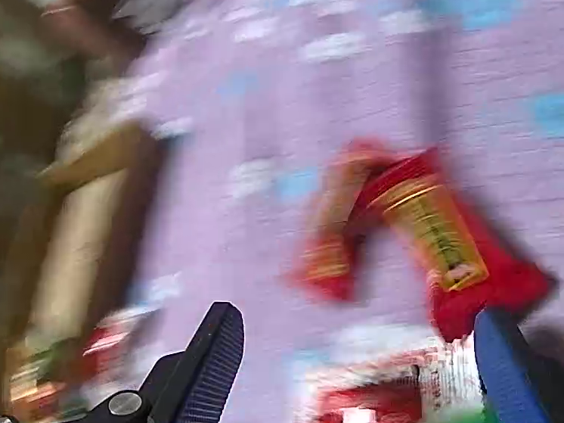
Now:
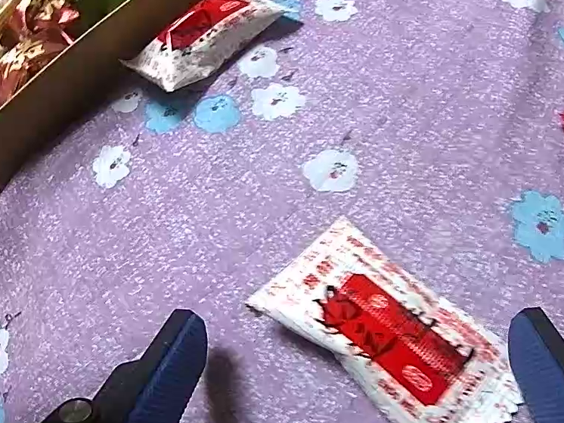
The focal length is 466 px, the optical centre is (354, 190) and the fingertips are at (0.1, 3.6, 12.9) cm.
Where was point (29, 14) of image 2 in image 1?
[35, 400]
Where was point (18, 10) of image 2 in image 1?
[30, 399]
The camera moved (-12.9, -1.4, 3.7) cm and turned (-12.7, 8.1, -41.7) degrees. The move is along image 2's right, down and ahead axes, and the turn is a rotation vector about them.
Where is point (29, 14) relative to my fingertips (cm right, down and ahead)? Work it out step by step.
Same point in image 1: (35, 400)
Lens distortion: too large to triangulate
Estimated depth ≈ 18.8 cm
Right of the camera ≈ -17.1 cm
Down from the camera ≈ -9.3 cm
From the fingertips = (right, down, depth) - fingertips = (-17.1, -9.3, 18.8) - (0.1, 3.6, 12.9) = (-17.2, -12.9, 5.9) cm
Between the fingers? no
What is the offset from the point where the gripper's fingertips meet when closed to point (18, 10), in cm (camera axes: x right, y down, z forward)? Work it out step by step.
Same point in image 1: (30, 399)
Lens distortion: too large to triangulate
Estimated depth ≈ 18.6 cm
Right of the camera ≈ -17.9 cm
Down from the camera ≈ -9.6 cm
From the fingertips = (right, down, depth) - fingertips = (-17.9, -9.6, 18.6) - (0.1, 3.6, 12.9) = (-18.0, -13.2, 5.7) cm
Between the fingers? no
